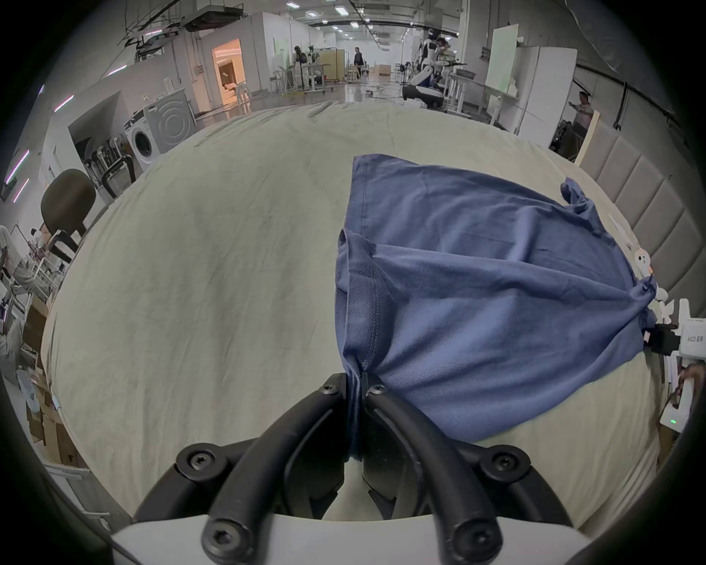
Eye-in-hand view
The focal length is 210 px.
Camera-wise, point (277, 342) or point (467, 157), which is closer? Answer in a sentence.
The nearer one is point (277, 342).
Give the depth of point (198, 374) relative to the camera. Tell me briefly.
About 12.6 centimetres from the camera.
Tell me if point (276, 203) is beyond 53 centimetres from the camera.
No.
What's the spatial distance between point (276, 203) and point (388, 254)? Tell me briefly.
Somewhere around 15.7 centimetres.
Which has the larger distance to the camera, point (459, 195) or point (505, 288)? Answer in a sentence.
The farther one is point (459, 195).
